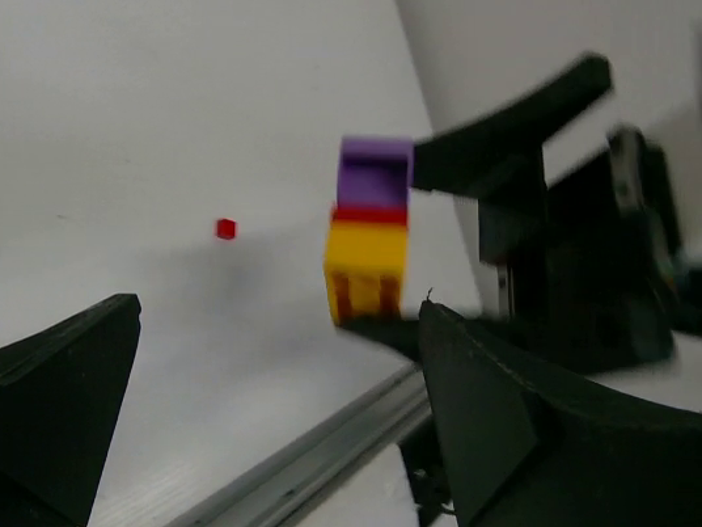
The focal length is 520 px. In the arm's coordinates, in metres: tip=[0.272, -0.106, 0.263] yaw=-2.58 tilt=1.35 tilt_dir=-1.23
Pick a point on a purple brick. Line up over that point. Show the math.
Purple brick: pixel (376, 164)
Where the gripper would land: (1, 382)
Gap right in the image ~ 0.064 m
Gap up in the image ~ 0.079 m
Image right, in the arm's axes = (cos(yaw), sin(yaw)) = (cos(-2.58), sin(-2.58)) = (-0.846, -0.533)
Image up, in the arm's axes = (-sin(yaw), cos(yaw)) = (0.533, -0.846)
Move = gap right * image right + gap up * image up = 0.064 * (-0.846, -0.533) + 0.079 * (0.533, -0.846) = (-0.012, -0.101) m
New position = tip + move = (0.272, -0.106) + (-0.012, -0.101) = (0.260, -0.207) m
Length of the move = sqrt((-0.012)**2 + (-0.101)**2) = 0.102 m
Lined up before the move (within 0.02 m)? 0.102 >= 0.02, so no
